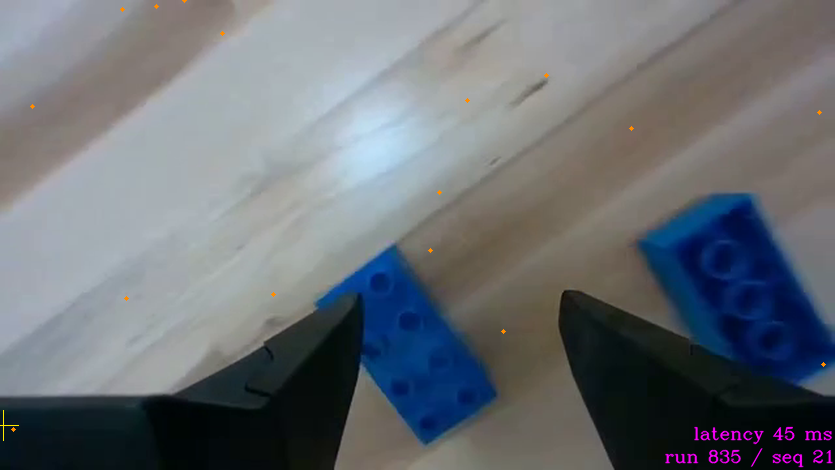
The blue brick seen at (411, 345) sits 4.3 centimeters from the gripper's fingertips.
